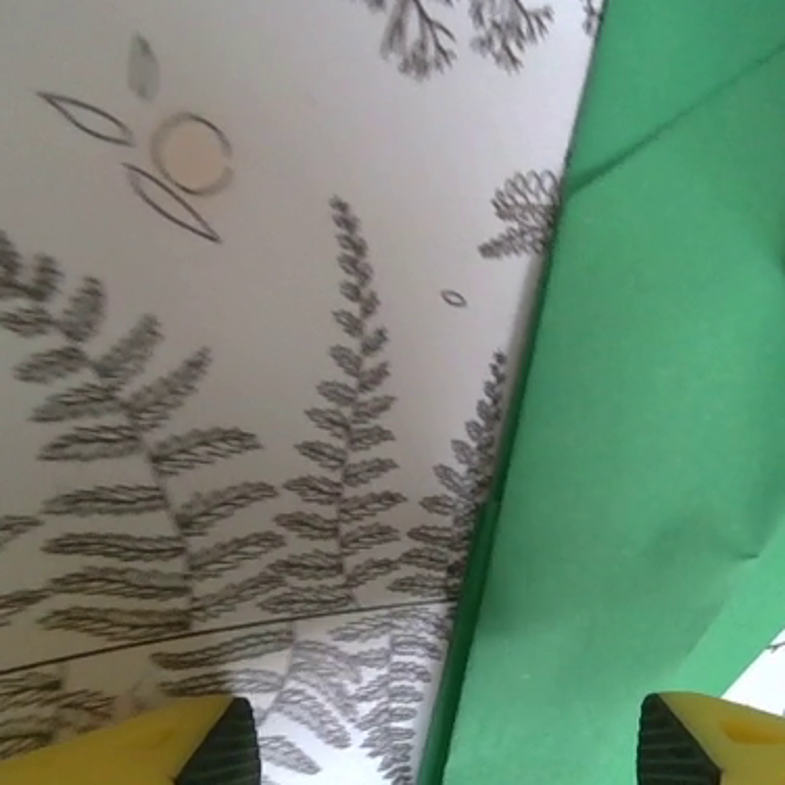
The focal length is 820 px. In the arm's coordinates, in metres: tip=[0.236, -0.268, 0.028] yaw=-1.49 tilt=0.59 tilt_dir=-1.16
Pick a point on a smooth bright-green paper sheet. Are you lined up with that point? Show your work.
Smooth bright-green paper sheet: pixel (710, 439)
Spot straight below the gripper: (386, 671)
Offset right in the picture ≈ 0.047 m
Offset up in the picture ≈ 0.025 m
Picture right, in the arm's axes = (cos(yaw), sin(yaw)) = (cos(-1.49), sin(-1.49)) = (0.081, -0.997)
Picture up, in the arm's axes = (-sin(yaw), cos(yaw)) = (0.997, 0.081)
Move = offset right * picture right + offset up * picture up = 0.047 * (0.081, -0.997) + 0.025 * (0.997, 0.081) = (0.029, -0.045) m
Target = tip + move = (0.236, -0.268) + (0.029, -0.045) = (0.265, -0.313) m
Distance to move = sqrt(0.029^2 + (-0.045)^2) = 0.054 m
Lined up (within 0.02 m)? 0.054 >= 0.02, so no
